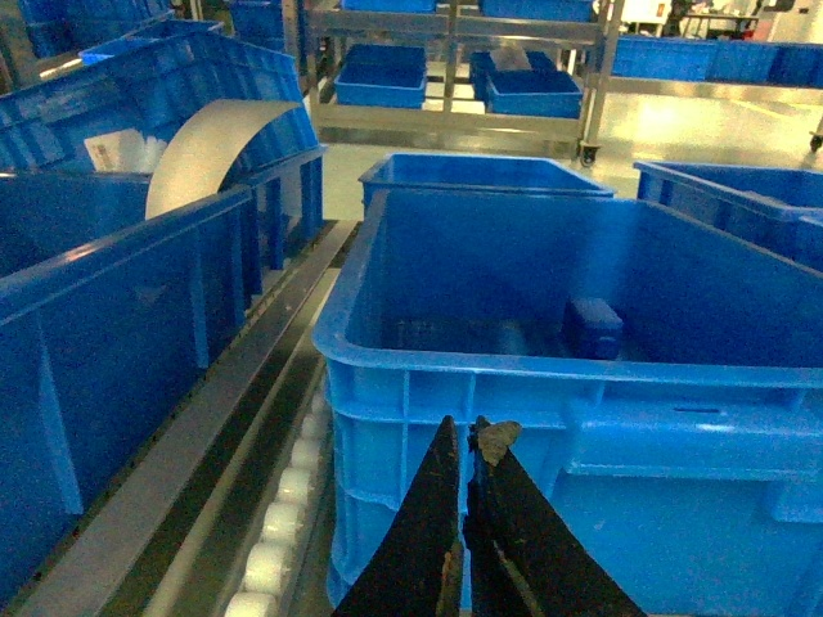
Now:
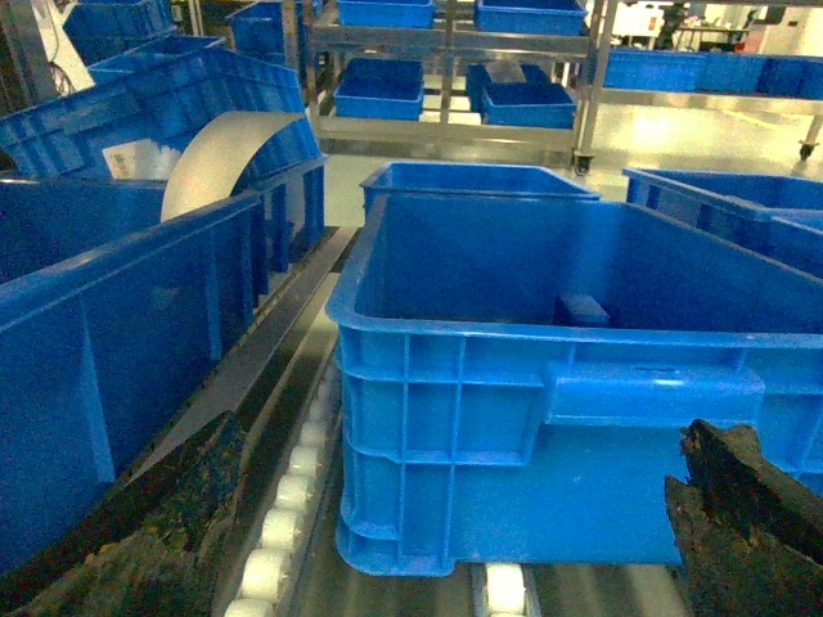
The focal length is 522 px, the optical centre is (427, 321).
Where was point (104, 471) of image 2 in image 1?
[71, 502]
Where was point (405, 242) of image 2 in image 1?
[406, 240]
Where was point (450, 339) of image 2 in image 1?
[457, 376]
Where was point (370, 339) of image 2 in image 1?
[364, 375]
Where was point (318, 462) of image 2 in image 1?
[310, 485]
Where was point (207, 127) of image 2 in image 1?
[195, 117]
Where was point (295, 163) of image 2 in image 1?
[290, 155]
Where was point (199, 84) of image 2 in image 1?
[187, 69]
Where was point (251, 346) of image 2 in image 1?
[243, 349]
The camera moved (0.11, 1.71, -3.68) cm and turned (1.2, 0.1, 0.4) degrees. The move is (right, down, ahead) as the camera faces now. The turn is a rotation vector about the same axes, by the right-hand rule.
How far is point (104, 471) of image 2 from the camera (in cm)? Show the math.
Match in image 1: (71, 502)
Lens distortion: small
Without the rotation = (71, 502) rotated by (-1.2, -0.1, -0.4) degrees = (68, 517)
Disparity in y = 517 - 471 = 46 px
Pixels from centre = 517 - 321 = 196 px
Depth = (focal length * move down - pixels from centre * move ahead) / disparity = (522 * 1.71 - 196 * (-3.68)) / 46 = (892.62 - (-721.28)) / 46 = 1613.9 / 46 = 35.1 cm
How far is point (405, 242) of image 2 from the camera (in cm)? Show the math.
Match in image 1: (406, 240)
Lens distortion: small
Without the rotation = (406, 240) rotated by (-1.2, -0.1, -0.4) degrees = (405, 251)
Disparity in y = 251 - 242 = 9 px, too small to triangulate
Depth ~ 65.3 cm
